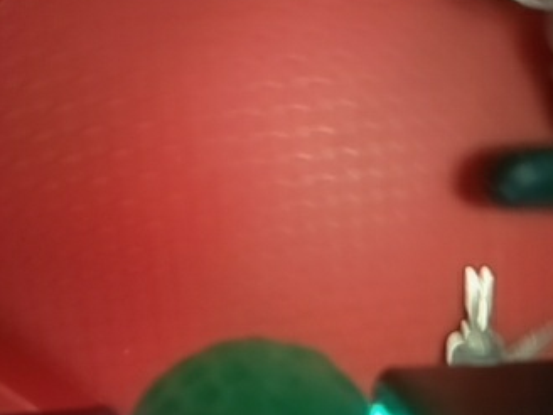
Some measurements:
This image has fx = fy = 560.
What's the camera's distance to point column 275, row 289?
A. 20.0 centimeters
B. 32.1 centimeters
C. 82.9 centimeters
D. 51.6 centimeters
A.
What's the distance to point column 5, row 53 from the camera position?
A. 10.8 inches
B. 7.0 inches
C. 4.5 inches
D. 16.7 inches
B.
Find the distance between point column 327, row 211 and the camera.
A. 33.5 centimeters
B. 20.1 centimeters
B.
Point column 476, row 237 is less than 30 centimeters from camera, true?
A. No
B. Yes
B.
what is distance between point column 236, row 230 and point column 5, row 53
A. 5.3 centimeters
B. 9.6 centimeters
B.
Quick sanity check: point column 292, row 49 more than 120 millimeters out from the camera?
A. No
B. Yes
B.
